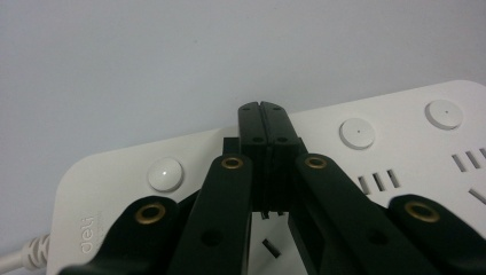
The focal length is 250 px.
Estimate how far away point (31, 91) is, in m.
0.167
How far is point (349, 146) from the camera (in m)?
0.110
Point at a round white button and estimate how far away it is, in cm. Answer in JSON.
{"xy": [357, 132], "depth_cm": 11.1}
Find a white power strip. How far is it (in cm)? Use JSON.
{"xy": [402, 139], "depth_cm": 11.1}
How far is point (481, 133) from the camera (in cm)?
11.1
